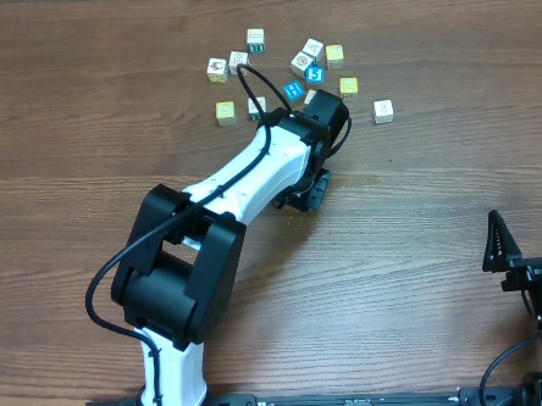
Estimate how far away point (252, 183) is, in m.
0.544
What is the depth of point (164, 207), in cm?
48.3
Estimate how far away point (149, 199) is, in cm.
48.5
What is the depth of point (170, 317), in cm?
49.0
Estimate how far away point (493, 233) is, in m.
0.731
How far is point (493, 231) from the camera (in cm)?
73.2
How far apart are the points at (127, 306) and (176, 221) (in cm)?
8.8
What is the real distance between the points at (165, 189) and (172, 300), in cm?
9.8
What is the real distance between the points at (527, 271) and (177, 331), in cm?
41.4
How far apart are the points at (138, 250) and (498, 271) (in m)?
0.440
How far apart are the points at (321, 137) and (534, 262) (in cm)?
30.0
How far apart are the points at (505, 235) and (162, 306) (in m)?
0.424
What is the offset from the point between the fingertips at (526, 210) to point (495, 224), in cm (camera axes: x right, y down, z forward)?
-4.7, 1.9, -1.5
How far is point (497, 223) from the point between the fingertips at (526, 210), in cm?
5.8
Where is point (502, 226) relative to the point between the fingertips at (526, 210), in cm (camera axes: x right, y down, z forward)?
-4.4, 1.9, -3.7
